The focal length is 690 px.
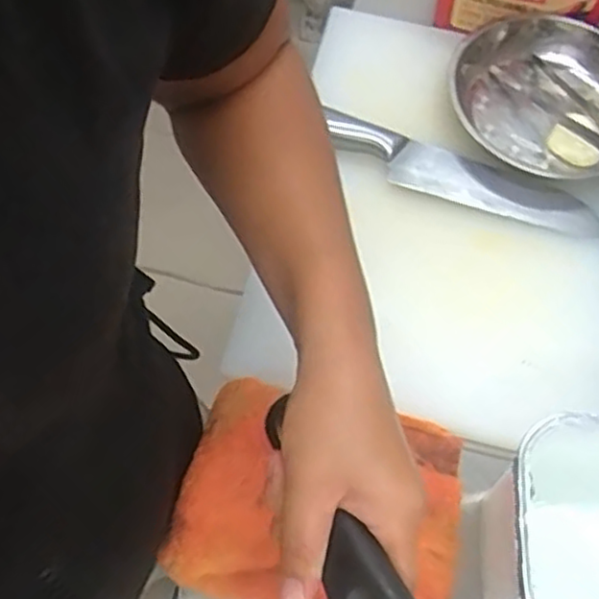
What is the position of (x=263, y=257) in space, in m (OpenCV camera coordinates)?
(-0.018, -0.020, 0.352)

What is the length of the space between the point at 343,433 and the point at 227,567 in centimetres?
16.6

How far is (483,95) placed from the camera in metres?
0.587

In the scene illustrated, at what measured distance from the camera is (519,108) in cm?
57.3

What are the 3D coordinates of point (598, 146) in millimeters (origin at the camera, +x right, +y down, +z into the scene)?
(224, -113, 528)

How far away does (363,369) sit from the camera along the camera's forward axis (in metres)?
0.307

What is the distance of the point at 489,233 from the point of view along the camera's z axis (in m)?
0.513

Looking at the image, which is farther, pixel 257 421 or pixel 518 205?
pixel 518 205

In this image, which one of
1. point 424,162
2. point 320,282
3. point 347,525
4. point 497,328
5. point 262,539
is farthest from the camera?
point 424,162

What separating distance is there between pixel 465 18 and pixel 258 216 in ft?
1.184

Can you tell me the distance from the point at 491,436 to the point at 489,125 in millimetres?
262

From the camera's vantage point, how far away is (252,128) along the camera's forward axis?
356mm

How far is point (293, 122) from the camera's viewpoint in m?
0.363

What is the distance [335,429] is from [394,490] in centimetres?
3.5

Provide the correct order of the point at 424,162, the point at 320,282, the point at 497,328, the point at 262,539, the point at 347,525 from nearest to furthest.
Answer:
the point at 347,525 < the point at 320,282 < the point at 262,539 < the point at 497,328 < the point at 424,162

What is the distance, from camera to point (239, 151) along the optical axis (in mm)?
356

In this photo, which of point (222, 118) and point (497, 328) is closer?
point (222, 118)

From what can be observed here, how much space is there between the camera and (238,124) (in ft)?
1.170

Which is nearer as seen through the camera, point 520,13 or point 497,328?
point 497,328

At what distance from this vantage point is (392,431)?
298 millimetres

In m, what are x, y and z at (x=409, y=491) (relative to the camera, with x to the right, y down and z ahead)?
(0.046, 0.081, 0.284)

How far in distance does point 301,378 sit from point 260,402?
0.481ft

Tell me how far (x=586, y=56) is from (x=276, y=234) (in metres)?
0.371
